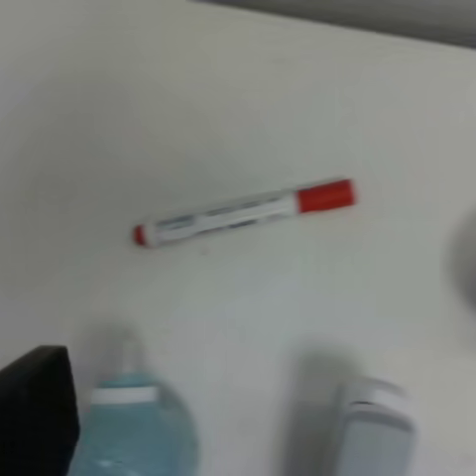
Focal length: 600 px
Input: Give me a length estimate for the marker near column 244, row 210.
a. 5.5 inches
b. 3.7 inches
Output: a
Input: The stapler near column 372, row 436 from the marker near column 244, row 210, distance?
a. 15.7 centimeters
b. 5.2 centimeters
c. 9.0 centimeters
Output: a
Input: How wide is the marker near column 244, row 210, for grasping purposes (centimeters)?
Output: 1.7 centimeters.
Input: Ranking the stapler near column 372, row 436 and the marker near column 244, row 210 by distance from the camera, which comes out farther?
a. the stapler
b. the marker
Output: b
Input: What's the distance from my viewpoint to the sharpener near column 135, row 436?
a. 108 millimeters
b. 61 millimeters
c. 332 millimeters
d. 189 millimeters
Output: c
